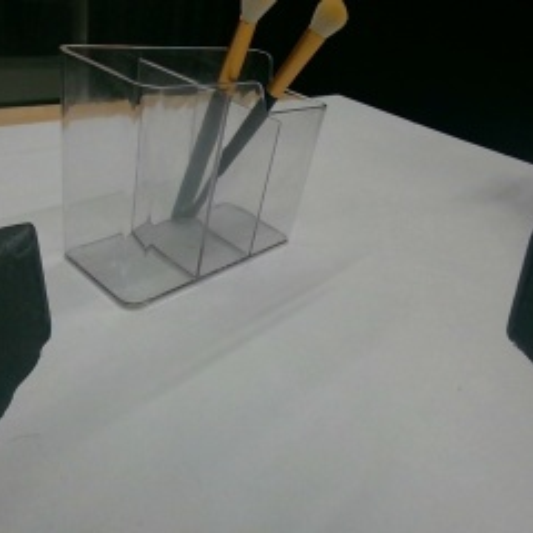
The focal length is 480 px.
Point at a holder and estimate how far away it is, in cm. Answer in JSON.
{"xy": [180, 205], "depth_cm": 21.1}
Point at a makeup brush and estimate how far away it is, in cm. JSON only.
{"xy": [229, 78], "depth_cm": 19.7}
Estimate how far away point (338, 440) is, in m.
0.181
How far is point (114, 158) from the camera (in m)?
0.193
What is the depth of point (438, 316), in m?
0.267
